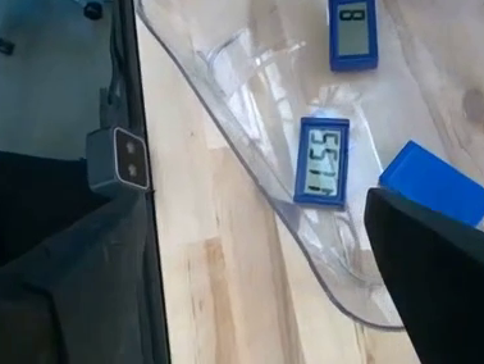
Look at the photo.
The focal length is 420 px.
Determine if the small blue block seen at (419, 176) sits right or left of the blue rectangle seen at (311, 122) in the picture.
Right
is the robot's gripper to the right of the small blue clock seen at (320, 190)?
No
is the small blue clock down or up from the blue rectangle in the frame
Down
